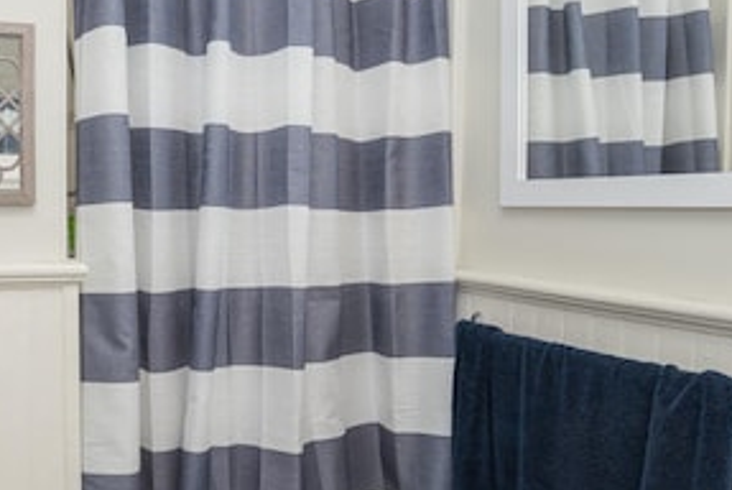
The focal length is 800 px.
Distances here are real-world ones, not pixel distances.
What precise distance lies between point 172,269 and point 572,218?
2.47ft

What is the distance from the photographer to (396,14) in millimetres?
1725

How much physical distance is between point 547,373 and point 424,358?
0.30m

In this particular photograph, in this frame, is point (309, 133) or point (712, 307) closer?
point (712, 307)

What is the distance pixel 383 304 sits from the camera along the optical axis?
1744 mm

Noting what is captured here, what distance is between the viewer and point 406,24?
5.74 ft

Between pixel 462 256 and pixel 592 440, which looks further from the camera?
pixel 462 256

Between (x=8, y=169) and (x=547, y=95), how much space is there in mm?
1019

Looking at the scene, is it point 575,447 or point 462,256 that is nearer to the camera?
point 575,447

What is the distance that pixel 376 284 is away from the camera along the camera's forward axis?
68.5 inches

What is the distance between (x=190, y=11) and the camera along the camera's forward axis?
155 cm

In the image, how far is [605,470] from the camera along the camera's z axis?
1394 mm

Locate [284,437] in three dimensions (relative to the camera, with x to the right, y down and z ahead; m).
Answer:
(-0.17, 0.39, 1.59)

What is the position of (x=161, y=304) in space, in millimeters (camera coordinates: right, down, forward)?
(-399, 117, 1515)

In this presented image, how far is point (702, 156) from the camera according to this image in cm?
136

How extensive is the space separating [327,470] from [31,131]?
2.97ft

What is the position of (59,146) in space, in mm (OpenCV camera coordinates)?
(-538, -174, 1342)

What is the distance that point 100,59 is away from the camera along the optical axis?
4.59 ft

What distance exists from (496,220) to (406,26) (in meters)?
0.45

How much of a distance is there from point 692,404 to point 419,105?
2.58 ft

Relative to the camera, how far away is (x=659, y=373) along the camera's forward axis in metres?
1.34
